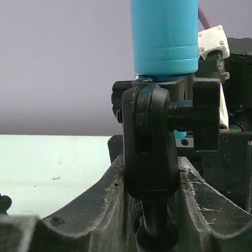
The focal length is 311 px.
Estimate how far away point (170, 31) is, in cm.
13.1
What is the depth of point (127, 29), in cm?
68.6
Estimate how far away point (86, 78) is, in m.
0.763
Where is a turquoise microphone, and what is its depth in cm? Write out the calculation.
Pixel: (163, 12)
Edges: (131, 13), (196, 13)
Size in the image = 196 - 131 = 65 px
Real size ≈ 2.8 cm
Depth = focal length · real size / size in the image = 311 · 2.8 / 65 = 13.4 cm
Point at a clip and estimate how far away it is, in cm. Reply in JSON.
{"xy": [152, 131], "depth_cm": 10.5}
